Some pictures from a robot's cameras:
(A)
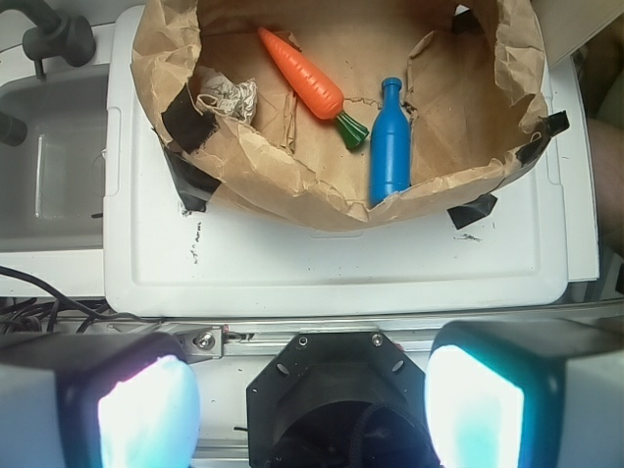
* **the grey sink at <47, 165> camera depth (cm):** 29.2
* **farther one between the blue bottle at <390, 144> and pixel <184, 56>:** blue bottle at <390, 144>
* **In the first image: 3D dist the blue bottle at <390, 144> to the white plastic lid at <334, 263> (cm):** 10.7
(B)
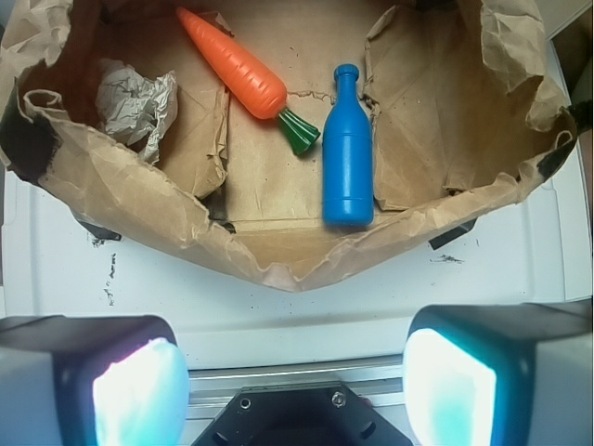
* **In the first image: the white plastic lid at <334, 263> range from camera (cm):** 27.8
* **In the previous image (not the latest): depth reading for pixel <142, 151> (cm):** 28.0
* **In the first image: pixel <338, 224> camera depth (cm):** 16.8
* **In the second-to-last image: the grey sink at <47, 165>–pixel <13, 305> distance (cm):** 14.2
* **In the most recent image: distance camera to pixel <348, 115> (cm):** 19.6
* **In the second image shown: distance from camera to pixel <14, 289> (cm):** 20.6
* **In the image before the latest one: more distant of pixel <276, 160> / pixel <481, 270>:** pixel <481, 270>
